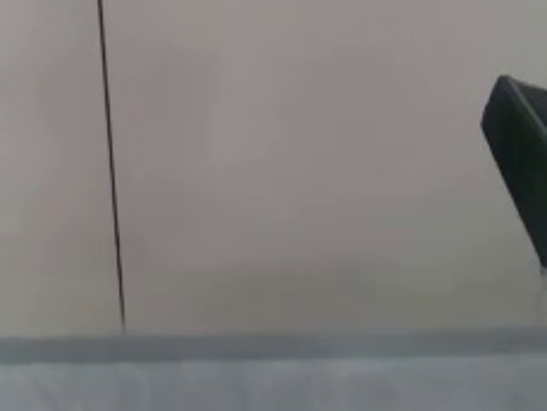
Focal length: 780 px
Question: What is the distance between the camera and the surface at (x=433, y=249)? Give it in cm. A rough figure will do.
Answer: 75cm

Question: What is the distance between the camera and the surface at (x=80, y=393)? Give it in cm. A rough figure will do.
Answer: 85cm

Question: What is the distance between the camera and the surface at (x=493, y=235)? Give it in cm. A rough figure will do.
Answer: 75cm

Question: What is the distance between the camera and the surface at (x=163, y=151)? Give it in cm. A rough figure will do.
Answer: 62cm

